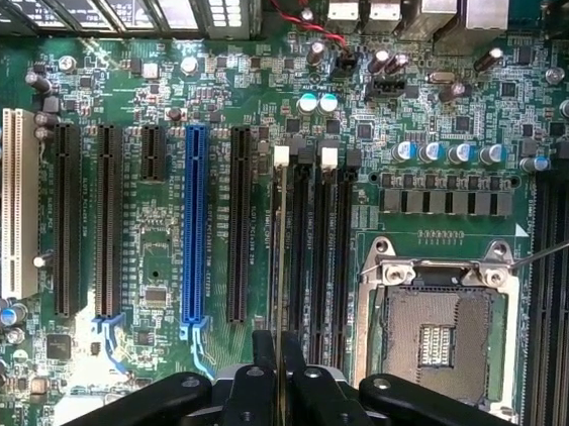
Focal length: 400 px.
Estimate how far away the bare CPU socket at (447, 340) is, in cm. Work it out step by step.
Physical span ≈ 5.0 cm
Edges: (384, 333), (487, 346)
Apparent span = √((487 − 384)² + (346 − 333)²) = 104 px
Depth = focal length × physical span / apparent span = 400 × 5.0 / 104 = 19.2 cm
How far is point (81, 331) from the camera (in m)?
0.194
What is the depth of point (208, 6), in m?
0.156
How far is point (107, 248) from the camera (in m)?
0.184
